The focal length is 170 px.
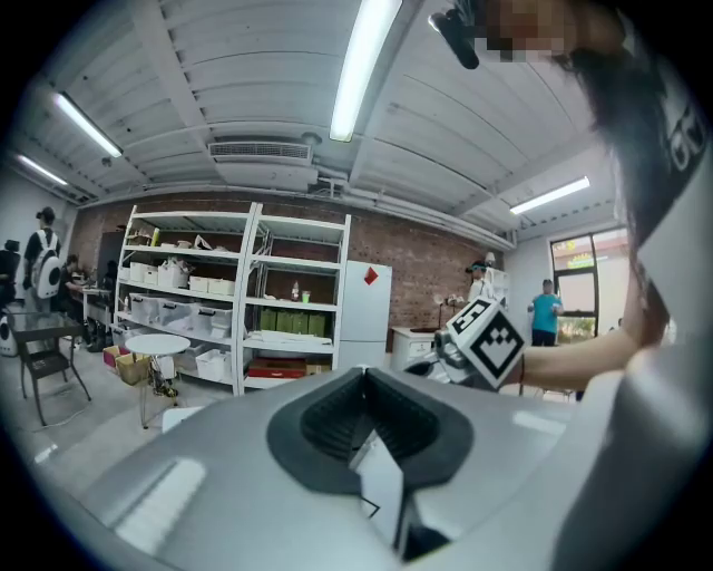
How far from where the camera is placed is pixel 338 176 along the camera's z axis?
2.002 meters

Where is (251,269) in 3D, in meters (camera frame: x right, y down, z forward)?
(-1.137, -0.165, 1.553)

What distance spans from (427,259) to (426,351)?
5.121 feet

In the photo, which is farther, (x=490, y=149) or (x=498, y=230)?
(x=498, y=230)

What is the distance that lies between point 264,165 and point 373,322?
2274 mm

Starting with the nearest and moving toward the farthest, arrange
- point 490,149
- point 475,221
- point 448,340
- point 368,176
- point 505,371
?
point 505,371
point 448,340
point 490,149
point 368,176
point 475,221

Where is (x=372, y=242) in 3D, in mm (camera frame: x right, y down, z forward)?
(178, -661, 2543)

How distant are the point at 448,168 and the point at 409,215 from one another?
0.902 metres

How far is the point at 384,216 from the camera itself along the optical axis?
2.620 metres

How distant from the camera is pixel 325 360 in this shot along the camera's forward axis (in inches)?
74.90

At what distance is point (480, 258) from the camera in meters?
3.210

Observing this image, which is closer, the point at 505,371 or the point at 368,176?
the point at 505,371

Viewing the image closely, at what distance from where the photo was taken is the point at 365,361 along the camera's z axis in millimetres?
1763

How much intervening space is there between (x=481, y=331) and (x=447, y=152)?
2390 millimetres

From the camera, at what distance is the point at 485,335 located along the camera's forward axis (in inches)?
5.62

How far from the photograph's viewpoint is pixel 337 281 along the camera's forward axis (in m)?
2.064

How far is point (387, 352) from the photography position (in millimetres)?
2490

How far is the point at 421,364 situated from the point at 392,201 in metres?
2.378

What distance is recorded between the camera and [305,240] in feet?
7.302

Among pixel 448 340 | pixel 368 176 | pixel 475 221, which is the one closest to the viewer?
pixel 448 340

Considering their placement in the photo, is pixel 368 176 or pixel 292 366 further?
pixel 368 176

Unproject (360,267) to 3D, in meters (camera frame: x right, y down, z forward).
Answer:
(-0.008, -0.195, 1.791)

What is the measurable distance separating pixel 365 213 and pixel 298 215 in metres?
1.042
